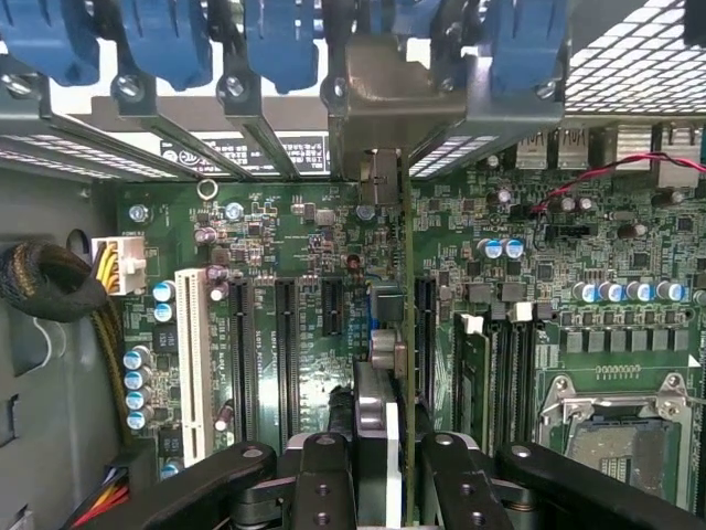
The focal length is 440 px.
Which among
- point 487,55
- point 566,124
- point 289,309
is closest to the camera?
point 487,55

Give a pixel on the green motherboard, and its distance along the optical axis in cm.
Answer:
[297, 254], 19.5 cm

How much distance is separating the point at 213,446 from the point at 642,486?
20.7cm

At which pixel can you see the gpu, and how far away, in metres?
(408, 364), 0.119 metres

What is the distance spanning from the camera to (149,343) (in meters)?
0.195

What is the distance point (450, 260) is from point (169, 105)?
0.140 m

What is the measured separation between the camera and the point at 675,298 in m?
0.196

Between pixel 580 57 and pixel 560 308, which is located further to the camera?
pixel 560 308

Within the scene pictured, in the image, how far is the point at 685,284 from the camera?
0.203 meters

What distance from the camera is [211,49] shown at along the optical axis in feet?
0.251

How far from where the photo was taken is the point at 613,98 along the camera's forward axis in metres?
0.141

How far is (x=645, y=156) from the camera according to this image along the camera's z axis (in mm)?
142

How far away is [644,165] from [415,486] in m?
0.151

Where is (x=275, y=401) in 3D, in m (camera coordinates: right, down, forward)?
(-0.035, 0.060, 0.199)

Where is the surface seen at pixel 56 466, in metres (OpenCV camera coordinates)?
(-0.109, 0.073, 0.159)

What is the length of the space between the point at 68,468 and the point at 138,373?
42mm

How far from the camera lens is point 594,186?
0.647 ft

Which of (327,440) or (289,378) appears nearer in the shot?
(327,440)

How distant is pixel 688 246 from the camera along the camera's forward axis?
0.202 metres
